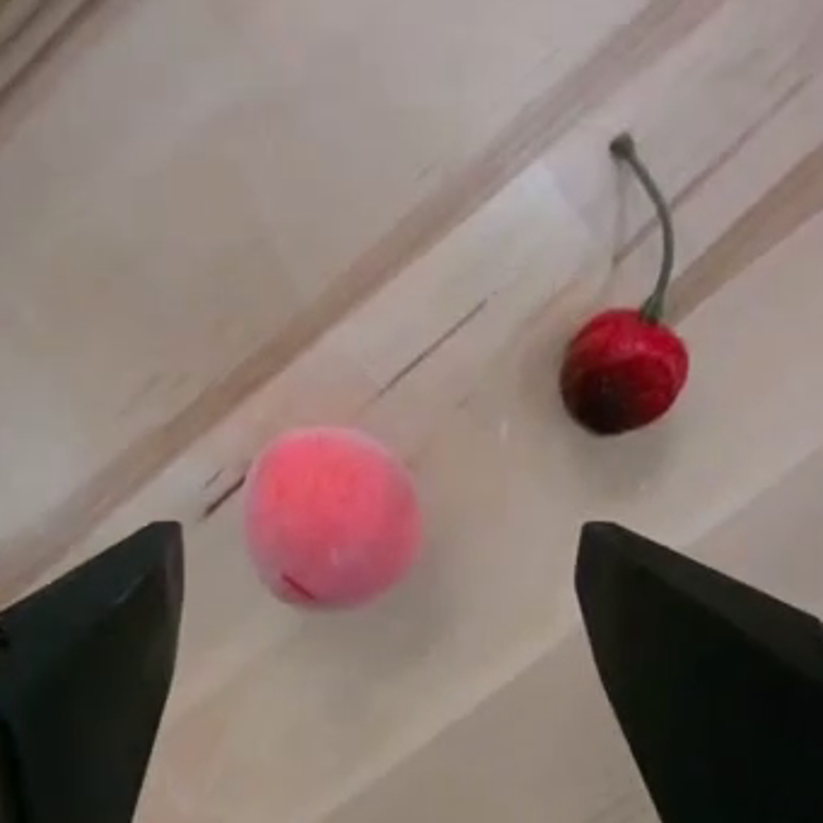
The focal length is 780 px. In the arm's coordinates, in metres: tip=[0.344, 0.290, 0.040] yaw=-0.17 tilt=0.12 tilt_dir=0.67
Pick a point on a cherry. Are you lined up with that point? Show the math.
Cherry: pixel (623, 368)
Where the gripper would land: (375, 506)
Error right in the image ≈ 0.045 m
Error up in the image ≈ 0.021 m
Image right, in the arm's axes = (cos(yaw), sin(yaw)) = (cos(-0.17), sin(-0.17)) = (0.986, -0.169)
Image up, in the arm's axes = (-sin(yaw), cos(yaw)) = (0.169, 0.986)
Move = error right * image right + error up * image up = 0.045 * (0.986, -0.169) + 0.021 * (0.169, 0.986) = (0.048, 0.013) m
Goal = tip + move = (0.344, 0.290) + (0.048, 0.013) = (0.392, 0.303) m
Length of the move = sqrt(0.048^2 + 0.013^2) = 0.050 m
Lined up (within 0.02 m)? 0.050 >= 0.02, so no
